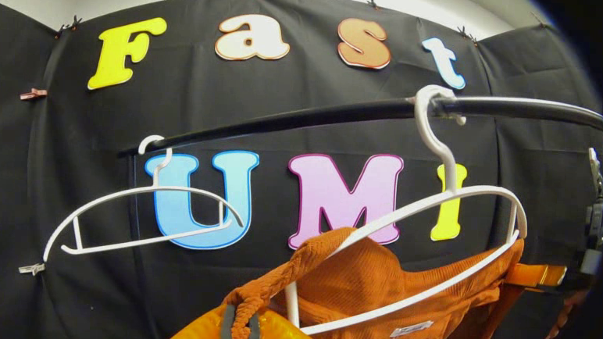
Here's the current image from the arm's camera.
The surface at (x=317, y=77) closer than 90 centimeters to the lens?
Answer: Yes.
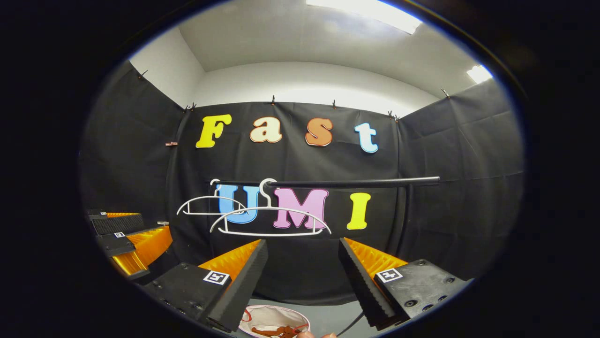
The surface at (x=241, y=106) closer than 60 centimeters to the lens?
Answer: No.
